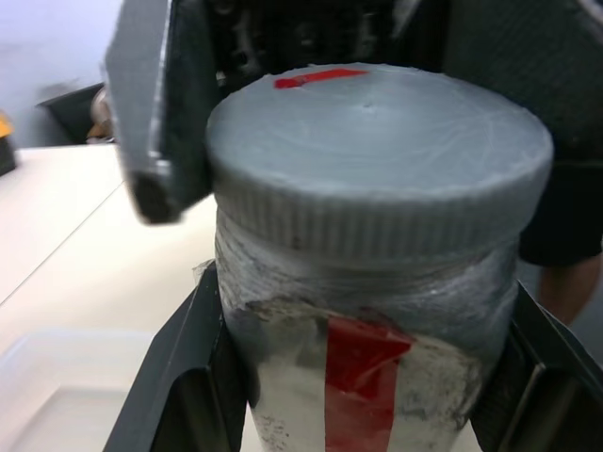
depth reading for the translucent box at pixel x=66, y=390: 25.7 cm
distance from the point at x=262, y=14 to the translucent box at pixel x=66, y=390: 28.5 cm
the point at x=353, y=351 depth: 5.5 cm
